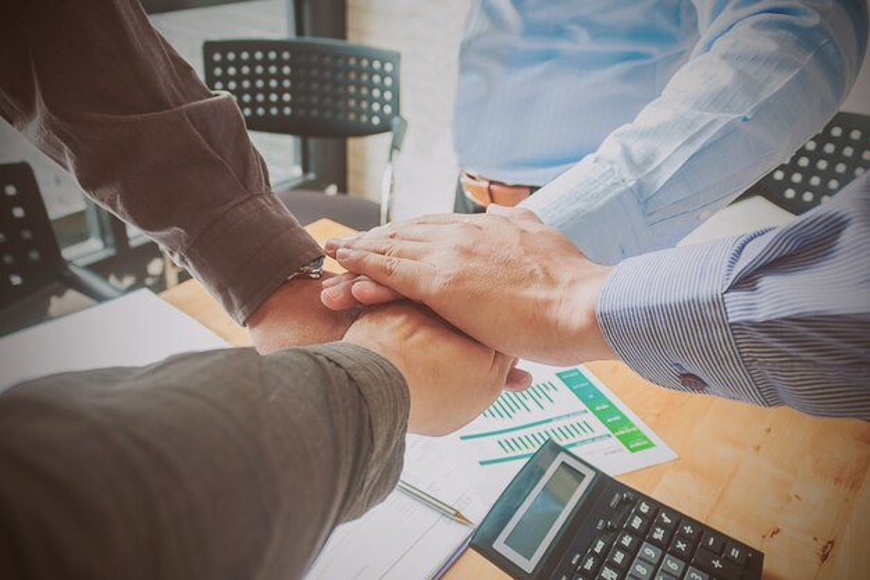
Which of the two, the silver pen seen at [434, 502] or the black chair seen at [314, 103], is further from the camera?
Answer: black chair
I'm wondering how far the black chair seen at [314, 103] is from the silver pen seen at [434, 502]. In cm, please. Digits only.
Answer: 113.4
Need to know the nearer one: pixel [191, 380] or pixel [753, 267].
Answer: pixel [191, 380]
Camera distance of pixel [514, 45]? In cm, please. Digits only.
Answer: 96.5
Find the distance between pixel [733, 98] and the camera. In cm, please. Digits only.
Answer: 71.7
What's the length of the vector from pixel [733, 98] to pixel [753, 267]? In cm, please. Digits only.
Answer: 31.0
How far are pixel [191, 380] and pixel [514, 45] from each other? In cm, please. Digits only.
Answer: 75.3
